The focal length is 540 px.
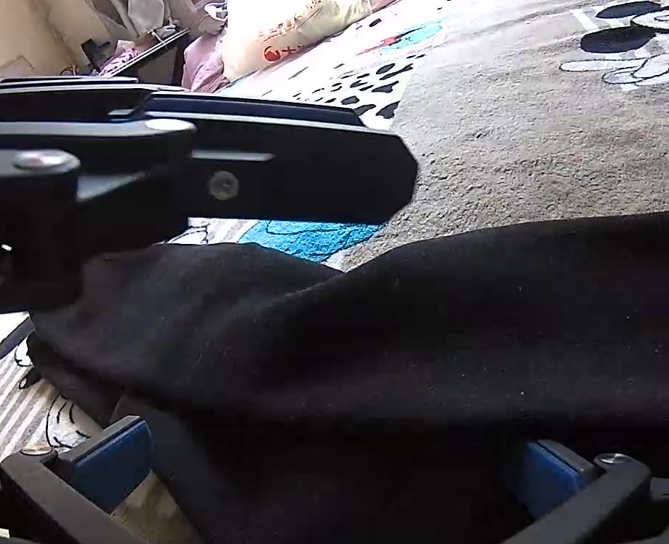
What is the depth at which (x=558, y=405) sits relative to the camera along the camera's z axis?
0.384ft

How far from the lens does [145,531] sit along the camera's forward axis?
0.177 m

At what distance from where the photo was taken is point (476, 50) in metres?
0.501

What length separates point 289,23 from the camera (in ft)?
3.623

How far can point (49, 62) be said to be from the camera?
2.023 meters

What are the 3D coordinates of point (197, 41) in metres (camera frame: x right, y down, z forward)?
(-0.417, -0.710, 1.527)

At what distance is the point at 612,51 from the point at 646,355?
0.340m

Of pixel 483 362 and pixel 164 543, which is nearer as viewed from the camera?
pixel 483 362

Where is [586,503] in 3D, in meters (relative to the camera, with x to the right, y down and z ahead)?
(0.038, 0.035, 0.070)

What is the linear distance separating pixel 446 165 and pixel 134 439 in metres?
0.251

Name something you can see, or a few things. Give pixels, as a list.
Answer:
- black garment (477, 328)

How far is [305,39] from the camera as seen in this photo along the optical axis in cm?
110.8

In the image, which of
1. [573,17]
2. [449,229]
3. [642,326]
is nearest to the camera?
[642,326]

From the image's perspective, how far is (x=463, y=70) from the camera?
462 millimetres

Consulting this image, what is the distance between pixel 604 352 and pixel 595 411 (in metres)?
0.018

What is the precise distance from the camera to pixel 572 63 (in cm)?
37.1

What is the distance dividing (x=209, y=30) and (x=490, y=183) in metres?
1.446
